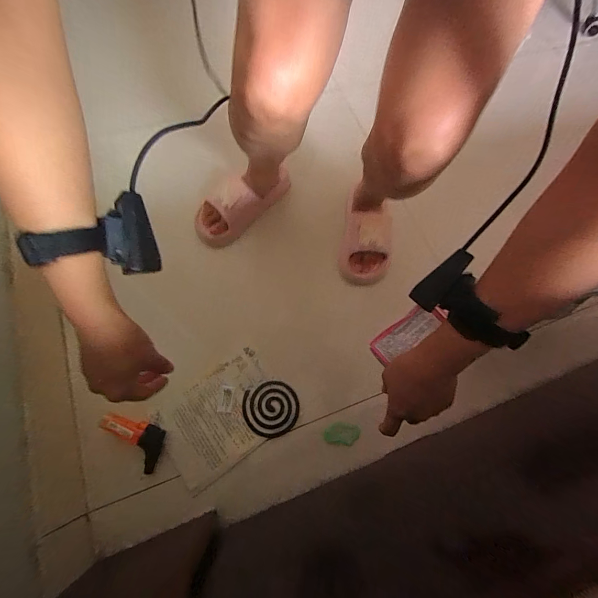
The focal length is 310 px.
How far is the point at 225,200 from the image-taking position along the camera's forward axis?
637 millimetres

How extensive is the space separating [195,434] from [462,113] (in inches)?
22.50

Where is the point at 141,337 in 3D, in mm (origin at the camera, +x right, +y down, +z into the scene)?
(-151, 37, 296)

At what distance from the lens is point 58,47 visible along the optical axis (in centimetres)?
20.4

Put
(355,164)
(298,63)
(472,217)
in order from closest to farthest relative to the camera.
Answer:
(298,63) → (472,217) → (355,164)

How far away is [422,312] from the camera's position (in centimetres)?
39.0

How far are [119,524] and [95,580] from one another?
0.603 ft

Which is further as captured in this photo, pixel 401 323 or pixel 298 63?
pixel 401 323

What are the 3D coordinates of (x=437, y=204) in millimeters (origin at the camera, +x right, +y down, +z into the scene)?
(327, -223, 729)

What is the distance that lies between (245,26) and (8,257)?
0.522 m

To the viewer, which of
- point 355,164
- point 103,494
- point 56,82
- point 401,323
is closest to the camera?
point 56,82

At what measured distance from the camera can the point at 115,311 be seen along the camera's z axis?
26.7 cm

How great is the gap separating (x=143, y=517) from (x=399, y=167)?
23.77 inches

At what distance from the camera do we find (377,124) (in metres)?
0.307

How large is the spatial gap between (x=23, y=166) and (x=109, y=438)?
0.525 meters

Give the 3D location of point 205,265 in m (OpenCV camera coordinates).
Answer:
(-0.253, -0.090, 0.832)

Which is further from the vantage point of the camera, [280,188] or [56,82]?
[280,188]

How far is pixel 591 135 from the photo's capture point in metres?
0.222

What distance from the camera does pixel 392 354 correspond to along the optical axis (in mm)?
394

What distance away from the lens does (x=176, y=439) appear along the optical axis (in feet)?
1.724

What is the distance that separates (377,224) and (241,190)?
0.956 feet

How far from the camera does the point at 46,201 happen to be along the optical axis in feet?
0.715

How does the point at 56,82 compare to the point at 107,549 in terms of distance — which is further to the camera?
the point at 107,549
